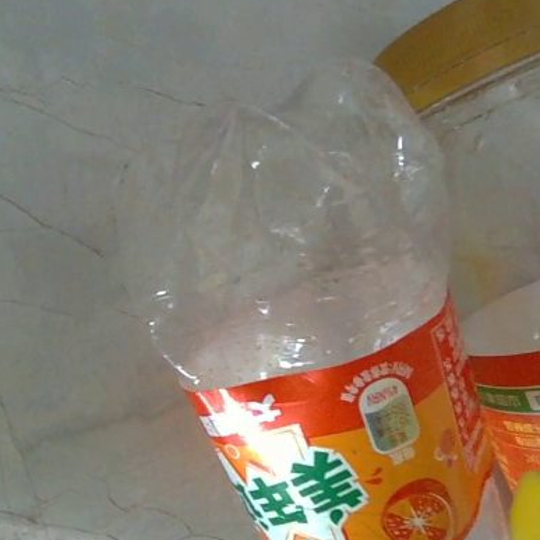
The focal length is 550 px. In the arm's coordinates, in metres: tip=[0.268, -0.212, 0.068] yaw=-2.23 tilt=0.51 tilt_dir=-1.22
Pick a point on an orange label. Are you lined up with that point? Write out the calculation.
Orange label: at (356, 461)
Where the gripper would land: (211, 469)
Gap right in the image ≈ 0.020 m
Gap up in the image ≈ 0.007 m
Image right, in the arm's axes = (cos(yaw), sin(yaw)) = (cos(-2.23), sin(-2.23)) = (-0.612, -0.790)
Image up, in the arm's axes = (-sin(yaw), cos(yaw)) = (0.790, -0.612)
Move = gap right * image right + gap up * image up = 0.020 * (-0.612, -0.790) + 0.007 * (0.790, -0.612) = (-0.007, -0.020) m
Goal = tip + move = (0.268, -0.212) + (-0.007, -0.020) = (0.261, -0.232) m
Length of the move = sqrt((-0.007)^2 + (-0.020)^2) = 0.021 m
Lined up (within 0.02 m)? 0.021 >= 0.02, so no
